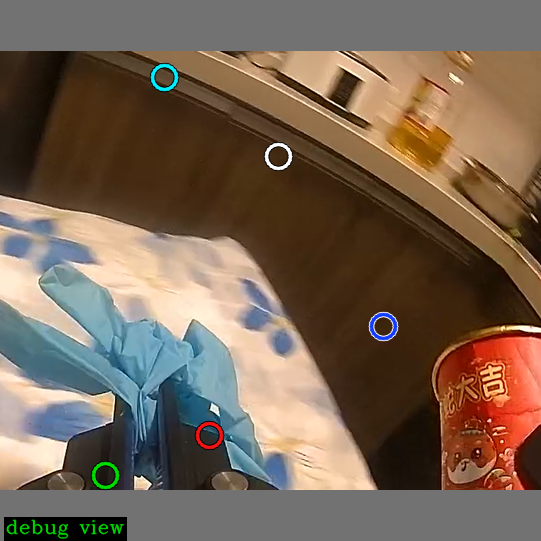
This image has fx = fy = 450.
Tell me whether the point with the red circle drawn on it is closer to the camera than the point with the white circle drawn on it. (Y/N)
Y
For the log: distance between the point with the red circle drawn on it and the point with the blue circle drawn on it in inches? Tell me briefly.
About 36.6 in apart.
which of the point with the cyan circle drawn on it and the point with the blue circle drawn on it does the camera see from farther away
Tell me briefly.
The more distant is the point with the blue circle drawn on it.
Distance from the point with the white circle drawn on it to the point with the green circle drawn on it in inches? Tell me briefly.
I'd say 30.5 in.
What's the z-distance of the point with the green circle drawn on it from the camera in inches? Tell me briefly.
Approximately 2.9 in.
